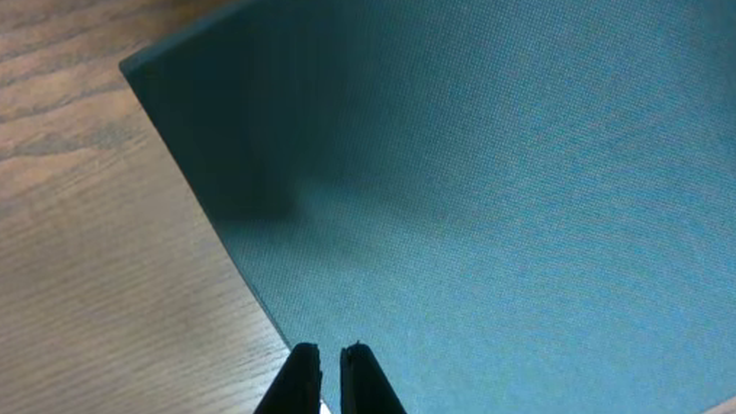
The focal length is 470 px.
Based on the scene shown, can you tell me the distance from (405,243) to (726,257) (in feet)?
0.325

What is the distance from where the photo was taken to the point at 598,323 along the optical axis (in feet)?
0.485

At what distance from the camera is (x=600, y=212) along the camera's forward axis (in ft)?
0.462

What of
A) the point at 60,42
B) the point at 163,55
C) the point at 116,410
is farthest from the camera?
the point at 116,410

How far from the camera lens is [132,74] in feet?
0.387

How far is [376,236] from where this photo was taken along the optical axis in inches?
5.27

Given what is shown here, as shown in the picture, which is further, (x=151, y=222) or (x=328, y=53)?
(x=151, y=222)

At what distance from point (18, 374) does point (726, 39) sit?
0.988ft

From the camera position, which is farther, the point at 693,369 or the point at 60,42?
the point at 60,42

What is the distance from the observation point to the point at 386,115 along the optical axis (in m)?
0.128

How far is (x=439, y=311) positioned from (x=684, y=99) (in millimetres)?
92

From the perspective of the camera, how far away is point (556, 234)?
14.0cm

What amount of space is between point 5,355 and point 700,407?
28.1 centimetres

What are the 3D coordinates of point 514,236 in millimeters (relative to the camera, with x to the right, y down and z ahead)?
(42, 8, 139)

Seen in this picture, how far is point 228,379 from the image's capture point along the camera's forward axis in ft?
0.736

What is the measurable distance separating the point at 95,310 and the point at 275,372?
0.292 ft

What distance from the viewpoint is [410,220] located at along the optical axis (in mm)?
134

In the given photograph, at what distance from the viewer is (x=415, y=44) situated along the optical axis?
4.93 inches

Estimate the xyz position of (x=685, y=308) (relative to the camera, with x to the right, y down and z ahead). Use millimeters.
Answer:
(97, 31, 151)

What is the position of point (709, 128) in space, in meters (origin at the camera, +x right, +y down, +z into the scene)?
(0.097, -0.023, 0.141)

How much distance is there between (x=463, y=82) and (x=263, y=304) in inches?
3.29

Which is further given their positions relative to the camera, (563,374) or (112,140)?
(112,140)

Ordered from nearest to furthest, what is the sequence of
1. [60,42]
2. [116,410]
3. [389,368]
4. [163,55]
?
[163,55] < [389,368] < [60,42] < [116,410]
